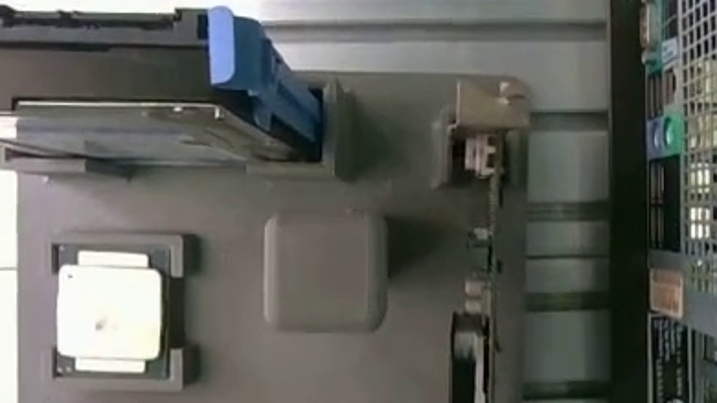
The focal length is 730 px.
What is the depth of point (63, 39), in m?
0.160
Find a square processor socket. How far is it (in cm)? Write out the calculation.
Position in the image: (111, 311)
Edges: (57, 318), (162, 318)
Apparent span = 162 - 57 = 105 px
Actual span ≈ 4.3 cm
Depth = focal length · actual span / apparent span = 730 · 4.3 / 105 = 29.9 cm
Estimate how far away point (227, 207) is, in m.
0.310
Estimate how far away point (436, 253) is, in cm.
31.5
